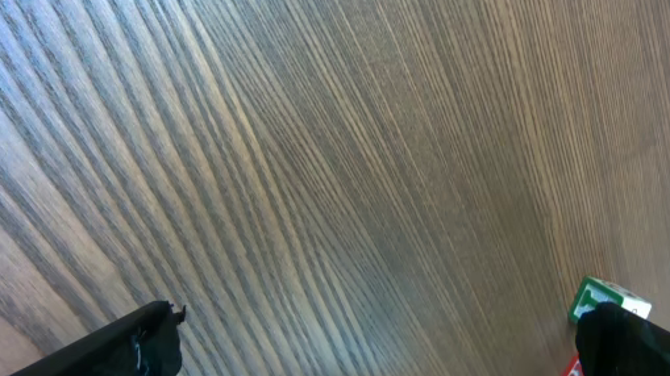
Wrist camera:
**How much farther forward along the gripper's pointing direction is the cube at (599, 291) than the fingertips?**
about 0.136 m

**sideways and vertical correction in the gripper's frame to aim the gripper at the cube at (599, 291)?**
right: 0.133 m; down: 0.111 m

